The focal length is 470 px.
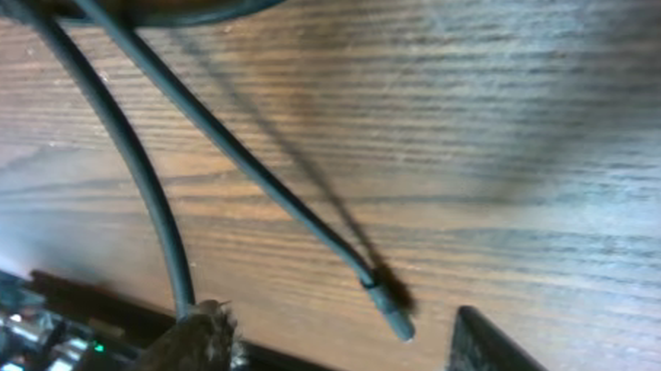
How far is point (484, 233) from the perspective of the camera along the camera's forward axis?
0.352 ft

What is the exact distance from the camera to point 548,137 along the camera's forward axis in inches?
2.98

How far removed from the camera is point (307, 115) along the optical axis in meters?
0.10

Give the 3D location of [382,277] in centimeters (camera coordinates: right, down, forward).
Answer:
(1.6, 2.9, 15.0)

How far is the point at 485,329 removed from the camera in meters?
0.08

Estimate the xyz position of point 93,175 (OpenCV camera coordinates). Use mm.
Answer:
(-91, -4, 184)

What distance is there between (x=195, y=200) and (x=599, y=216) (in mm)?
121

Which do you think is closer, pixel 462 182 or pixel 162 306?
pixel 462 182

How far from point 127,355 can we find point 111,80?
1.004 ft

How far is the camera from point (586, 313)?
119mm

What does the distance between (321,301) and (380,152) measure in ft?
0.39

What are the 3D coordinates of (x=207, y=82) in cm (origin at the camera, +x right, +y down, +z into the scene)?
(-2.6, -2.2, 10.2)

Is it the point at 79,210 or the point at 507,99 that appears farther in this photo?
the point at 79,210

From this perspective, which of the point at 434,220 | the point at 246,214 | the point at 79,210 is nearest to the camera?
the point at 434,220

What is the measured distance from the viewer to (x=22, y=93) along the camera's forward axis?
14.6cm

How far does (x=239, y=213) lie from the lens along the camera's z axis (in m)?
0.15

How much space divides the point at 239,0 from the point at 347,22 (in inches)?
0.74

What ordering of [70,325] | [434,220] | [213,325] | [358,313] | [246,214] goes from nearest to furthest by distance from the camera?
1. [213,325]
2. [434,220]
3. [246,214]
4. [358,313]
5. [70,325]

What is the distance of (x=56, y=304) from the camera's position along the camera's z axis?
42.6 cm

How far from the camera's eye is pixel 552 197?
0.287 ft

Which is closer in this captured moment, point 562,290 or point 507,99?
point 507,99

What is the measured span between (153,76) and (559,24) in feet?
0.25

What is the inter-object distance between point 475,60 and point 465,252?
6.1 centimetres
